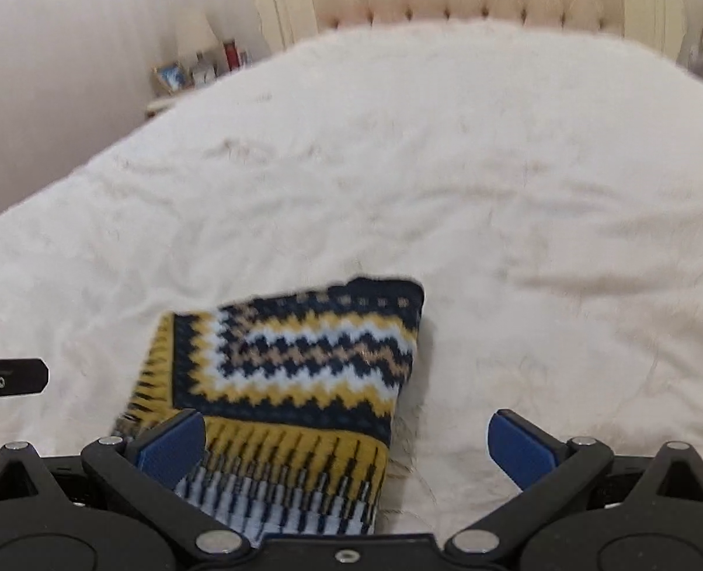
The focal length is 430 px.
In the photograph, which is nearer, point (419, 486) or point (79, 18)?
point (419, 486)

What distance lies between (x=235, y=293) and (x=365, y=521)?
0.902ft

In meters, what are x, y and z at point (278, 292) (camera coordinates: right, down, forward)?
(-0.072, 0.007, 0.423)

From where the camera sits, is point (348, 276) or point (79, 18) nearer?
point (348, 276)

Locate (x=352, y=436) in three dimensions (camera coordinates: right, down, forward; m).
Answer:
(0.001, 0.092, 0.253)

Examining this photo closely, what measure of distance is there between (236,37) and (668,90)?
1632 millimetres

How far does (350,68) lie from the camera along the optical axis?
3.501 feet

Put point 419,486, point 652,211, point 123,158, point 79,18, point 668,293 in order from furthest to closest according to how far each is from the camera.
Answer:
1. point 79,18
2. point 123,158
3. point 652,211
4. point 668,293
5. point 419,486

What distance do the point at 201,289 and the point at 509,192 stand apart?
386 millimetres

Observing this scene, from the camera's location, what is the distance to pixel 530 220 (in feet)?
1.515

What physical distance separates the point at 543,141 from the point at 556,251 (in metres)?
0.313

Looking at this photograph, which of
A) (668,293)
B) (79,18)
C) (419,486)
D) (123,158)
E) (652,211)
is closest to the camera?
(419,486)

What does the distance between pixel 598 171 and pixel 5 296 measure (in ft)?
2.929

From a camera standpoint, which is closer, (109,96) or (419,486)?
(419,486)

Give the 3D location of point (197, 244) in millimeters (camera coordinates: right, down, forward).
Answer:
(-192, -54, 517)

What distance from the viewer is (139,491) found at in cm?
6.6

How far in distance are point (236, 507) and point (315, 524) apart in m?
0.053

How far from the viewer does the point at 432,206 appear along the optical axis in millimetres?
506

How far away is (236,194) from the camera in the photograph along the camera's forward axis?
23.79 inches

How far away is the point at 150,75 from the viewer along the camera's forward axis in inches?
62.46

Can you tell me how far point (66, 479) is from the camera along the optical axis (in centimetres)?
7.2

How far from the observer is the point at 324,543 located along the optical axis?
0.055 metres

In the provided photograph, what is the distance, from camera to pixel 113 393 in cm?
34.1
